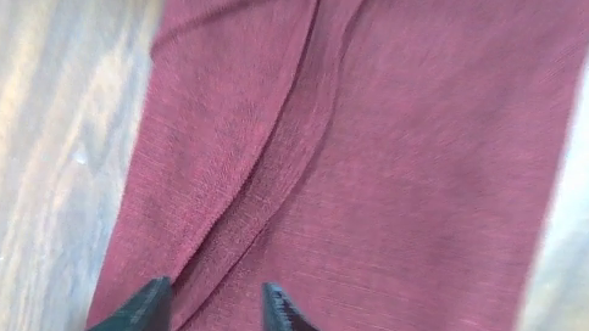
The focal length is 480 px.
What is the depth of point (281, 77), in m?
0.203
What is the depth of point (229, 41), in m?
0.202
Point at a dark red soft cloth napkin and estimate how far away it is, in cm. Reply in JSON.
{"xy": [359, 105], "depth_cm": 20.2}
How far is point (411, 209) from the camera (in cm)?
20.1
